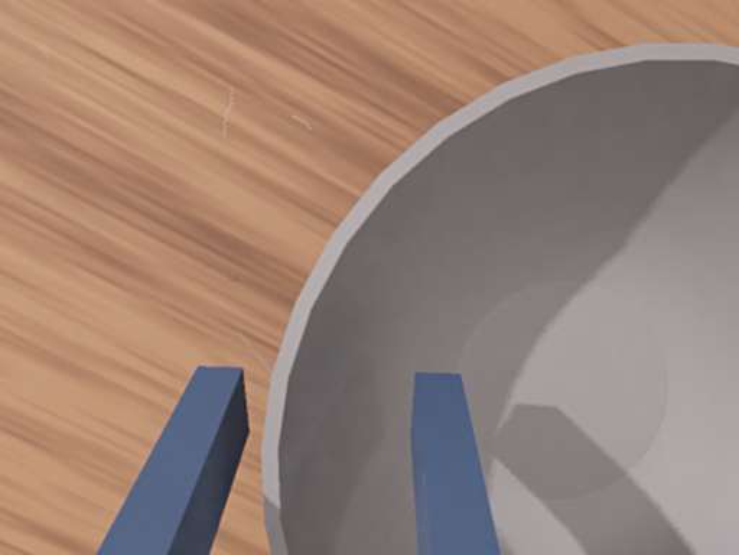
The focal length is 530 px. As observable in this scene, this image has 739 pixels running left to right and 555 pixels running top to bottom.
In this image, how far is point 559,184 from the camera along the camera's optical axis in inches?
5.26

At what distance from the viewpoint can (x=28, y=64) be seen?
0.140 meters

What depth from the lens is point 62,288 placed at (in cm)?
14.4

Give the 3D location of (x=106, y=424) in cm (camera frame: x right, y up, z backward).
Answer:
(-7.3, -4.1, -14.8)

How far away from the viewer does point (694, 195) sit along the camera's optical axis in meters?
0.134

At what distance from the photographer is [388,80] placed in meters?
0.147

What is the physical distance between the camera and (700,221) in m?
0.138

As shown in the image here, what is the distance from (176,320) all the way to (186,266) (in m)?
0.015

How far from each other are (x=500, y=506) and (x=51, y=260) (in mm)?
143

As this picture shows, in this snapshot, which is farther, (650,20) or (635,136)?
(650,20)

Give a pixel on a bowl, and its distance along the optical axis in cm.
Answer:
(541,315), 15.1 cm

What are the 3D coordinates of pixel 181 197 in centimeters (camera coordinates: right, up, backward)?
(-5.2, 2.2, -14.5)

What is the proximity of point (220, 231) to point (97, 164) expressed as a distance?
0.037 metres

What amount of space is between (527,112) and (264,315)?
8.7 cm

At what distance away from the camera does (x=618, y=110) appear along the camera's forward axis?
114 mm

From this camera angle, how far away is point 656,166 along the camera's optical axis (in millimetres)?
130
